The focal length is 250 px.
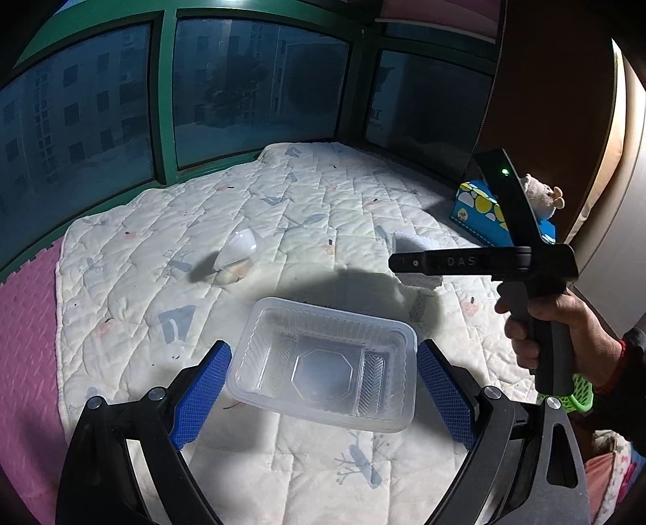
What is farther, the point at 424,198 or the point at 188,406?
the point at 424,198

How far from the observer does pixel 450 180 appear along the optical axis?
26.16 inches

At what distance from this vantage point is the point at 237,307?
25.2 centimetres

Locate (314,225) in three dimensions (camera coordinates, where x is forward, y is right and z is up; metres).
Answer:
(0.380, -0.012, 0.076)

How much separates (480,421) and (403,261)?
0.178m

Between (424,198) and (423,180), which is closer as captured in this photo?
(424,198)

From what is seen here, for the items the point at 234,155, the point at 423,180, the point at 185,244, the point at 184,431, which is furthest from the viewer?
the point at 423,180

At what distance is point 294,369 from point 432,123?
0.819 metres

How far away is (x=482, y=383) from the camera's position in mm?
209

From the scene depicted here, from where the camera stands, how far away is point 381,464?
152mm

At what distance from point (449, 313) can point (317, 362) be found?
22.2 centimetres

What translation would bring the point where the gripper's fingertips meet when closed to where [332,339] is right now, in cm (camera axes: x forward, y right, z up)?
(0.3, 0.6, -0.1)

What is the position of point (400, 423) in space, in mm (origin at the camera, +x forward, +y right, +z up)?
(91, 34, -65)

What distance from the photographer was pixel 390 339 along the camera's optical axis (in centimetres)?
12.4

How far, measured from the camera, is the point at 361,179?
1.801 feet

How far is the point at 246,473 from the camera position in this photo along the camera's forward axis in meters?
0.136

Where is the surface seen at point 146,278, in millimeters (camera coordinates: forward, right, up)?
(257, -221, -5)

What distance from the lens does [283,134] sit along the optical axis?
0.643 metres

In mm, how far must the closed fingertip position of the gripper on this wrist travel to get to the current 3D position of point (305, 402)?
36

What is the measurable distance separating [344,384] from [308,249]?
0.781ft

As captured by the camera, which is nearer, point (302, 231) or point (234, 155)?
point (302, 231)

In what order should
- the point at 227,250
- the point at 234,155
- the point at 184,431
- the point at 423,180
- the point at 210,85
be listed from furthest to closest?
the point at 423,180 > the point at 234,155 > the point at 210,85 > the point at 227,250 > the point at 184,431

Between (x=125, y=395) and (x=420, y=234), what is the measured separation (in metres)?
0.465

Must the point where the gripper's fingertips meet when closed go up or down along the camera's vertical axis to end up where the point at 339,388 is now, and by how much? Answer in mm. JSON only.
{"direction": "down", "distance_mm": 22}

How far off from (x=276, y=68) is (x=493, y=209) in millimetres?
615

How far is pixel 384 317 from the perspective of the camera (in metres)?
0.267

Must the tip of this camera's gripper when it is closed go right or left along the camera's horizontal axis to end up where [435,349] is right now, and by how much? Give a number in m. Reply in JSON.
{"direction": "right", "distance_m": 0.050}
